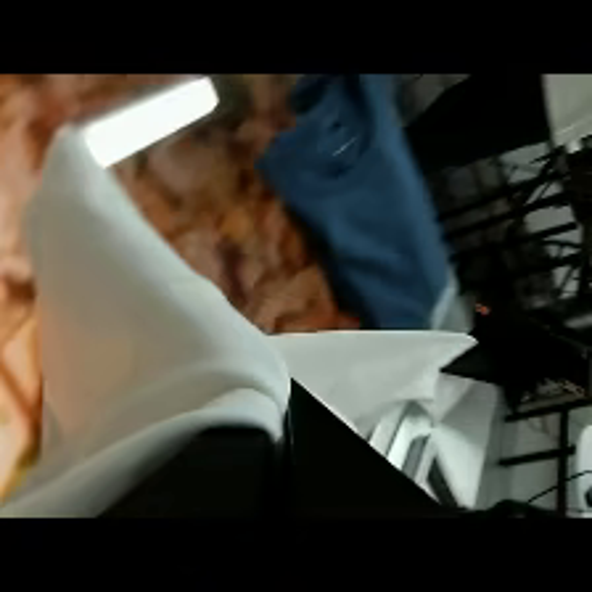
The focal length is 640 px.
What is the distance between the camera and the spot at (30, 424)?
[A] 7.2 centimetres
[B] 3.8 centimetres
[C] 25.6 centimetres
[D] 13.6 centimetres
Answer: D
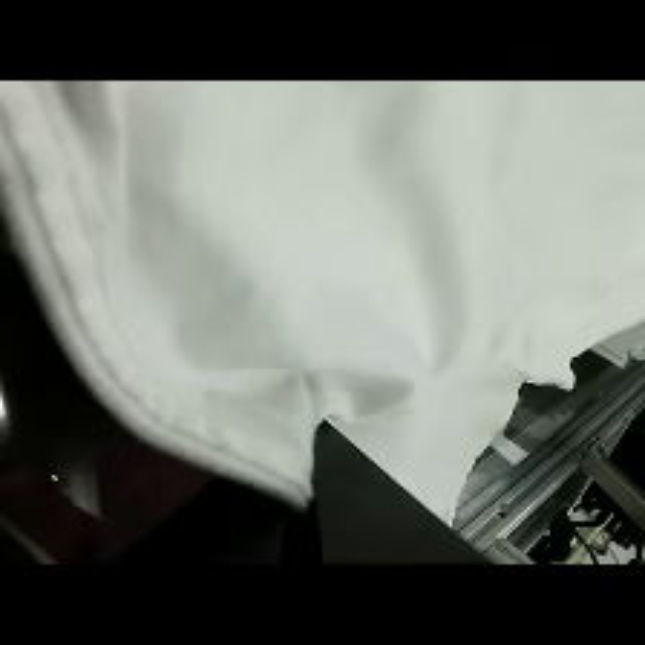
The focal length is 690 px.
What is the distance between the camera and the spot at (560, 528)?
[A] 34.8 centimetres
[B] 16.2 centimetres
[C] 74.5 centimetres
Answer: C
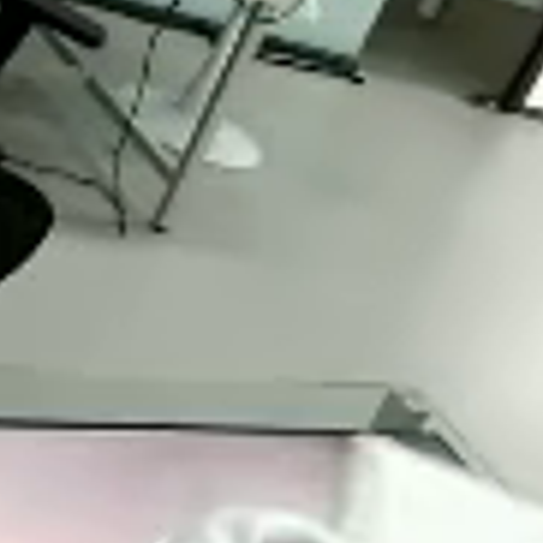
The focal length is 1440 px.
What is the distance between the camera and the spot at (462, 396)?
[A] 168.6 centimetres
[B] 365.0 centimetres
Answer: B
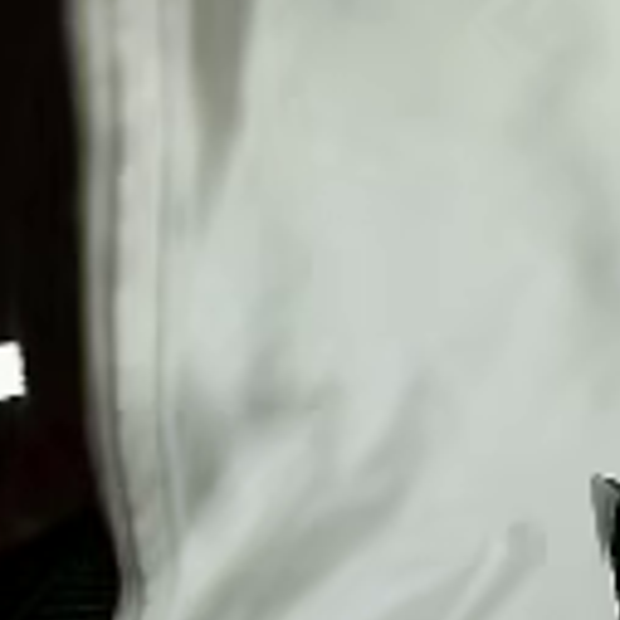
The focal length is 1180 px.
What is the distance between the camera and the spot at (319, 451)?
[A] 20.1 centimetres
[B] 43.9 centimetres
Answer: A
